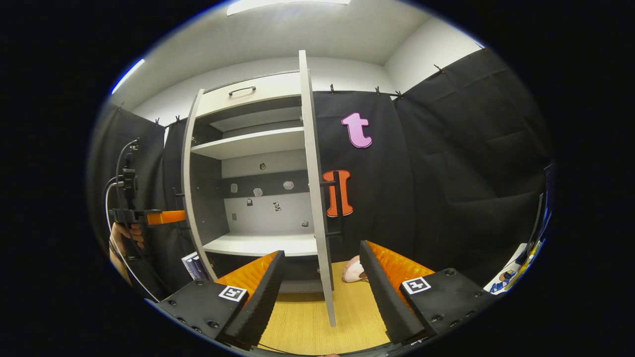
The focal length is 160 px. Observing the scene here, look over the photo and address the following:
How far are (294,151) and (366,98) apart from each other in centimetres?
90.7

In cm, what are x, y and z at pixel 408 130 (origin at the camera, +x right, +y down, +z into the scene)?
(79.3, -51.8, 117.7)

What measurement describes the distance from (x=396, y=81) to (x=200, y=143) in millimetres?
2066

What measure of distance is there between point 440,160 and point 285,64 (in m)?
1.90

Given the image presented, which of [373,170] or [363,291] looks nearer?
[363,291]

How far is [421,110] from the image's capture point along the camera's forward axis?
0.99 meters

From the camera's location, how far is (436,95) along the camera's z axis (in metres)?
0.78

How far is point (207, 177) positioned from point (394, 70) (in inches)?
90.82

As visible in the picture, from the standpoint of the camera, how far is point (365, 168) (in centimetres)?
120.1

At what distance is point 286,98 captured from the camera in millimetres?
638

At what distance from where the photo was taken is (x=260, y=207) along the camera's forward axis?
95.6 cm

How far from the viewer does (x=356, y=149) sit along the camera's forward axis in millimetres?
1207

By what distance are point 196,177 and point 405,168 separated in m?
1.48

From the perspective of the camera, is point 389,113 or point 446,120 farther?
point 389,113

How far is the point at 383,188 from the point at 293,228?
762mm

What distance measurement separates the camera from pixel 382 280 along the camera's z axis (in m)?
0.09

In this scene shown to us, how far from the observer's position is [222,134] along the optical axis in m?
0.91

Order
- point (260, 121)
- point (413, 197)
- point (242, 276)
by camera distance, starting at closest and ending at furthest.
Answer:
point (242, 276)
point (260, 121)
point (413, 197)

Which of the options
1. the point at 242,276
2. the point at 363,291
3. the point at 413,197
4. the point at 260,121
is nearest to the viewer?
the point at 242,276

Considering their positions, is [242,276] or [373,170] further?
[373,170]

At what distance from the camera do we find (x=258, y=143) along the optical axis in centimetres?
68.0

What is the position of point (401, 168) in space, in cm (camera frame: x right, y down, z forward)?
(68.7, -12.8, 119.7)

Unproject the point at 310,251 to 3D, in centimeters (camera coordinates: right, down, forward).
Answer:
(-3.4, 32.6, 61.0)
